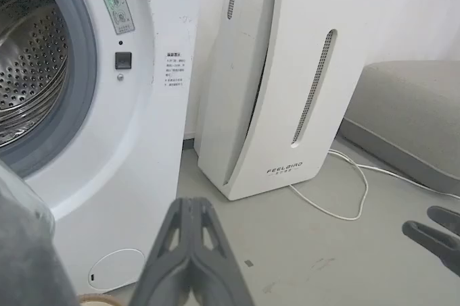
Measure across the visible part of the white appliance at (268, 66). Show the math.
Real size ≈ 40.2 cm
Endpoints: (211, 55), (355, 85)
Size in pixels = √((355 − 211)² + (85 − 55)²) = 147 px
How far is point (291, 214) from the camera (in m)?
0.998
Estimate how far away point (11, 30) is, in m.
0.649
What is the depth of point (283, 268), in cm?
82.3
